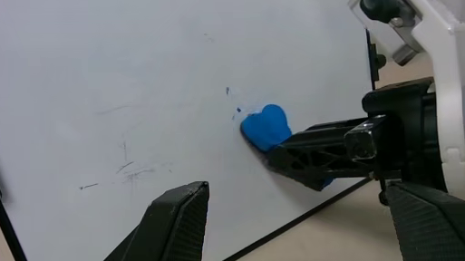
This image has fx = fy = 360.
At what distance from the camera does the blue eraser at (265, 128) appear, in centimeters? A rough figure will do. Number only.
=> 23
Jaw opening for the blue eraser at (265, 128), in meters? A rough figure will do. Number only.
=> 0.03
